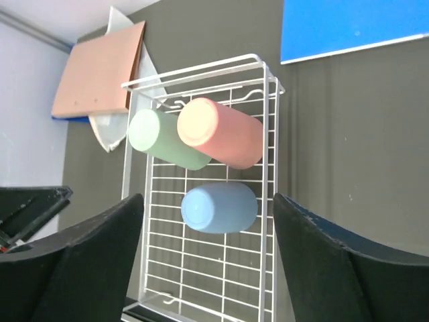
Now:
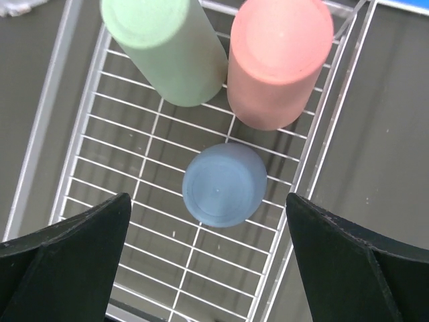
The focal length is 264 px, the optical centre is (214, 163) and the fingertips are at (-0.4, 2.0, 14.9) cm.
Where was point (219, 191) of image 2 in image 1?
[197, 208]
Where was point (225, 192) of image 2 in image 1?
[200, 208]
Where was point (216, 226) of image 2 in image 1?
[202, 230]
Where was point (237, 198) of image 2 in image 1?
[206, 210]
